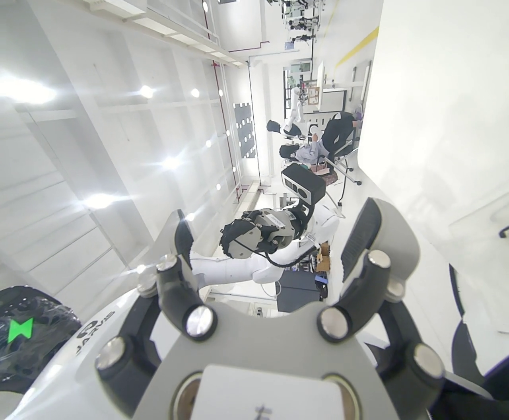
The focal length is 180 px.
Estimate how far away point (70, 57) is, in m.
2.794
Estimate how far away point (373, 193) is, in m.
2.106
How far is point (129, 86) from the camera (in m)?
3.618
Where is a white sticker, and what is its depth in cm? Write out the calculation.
Location: (230, 393)
Opposite edges: (198, 392), (340, 392)
Size in pixels = 340 - 198 = 142 px
True size: about 3.4 cm
Distance from the camera = focal length * true size / size in pixels = 180 * 3.4 / 142 = 4.3 cm
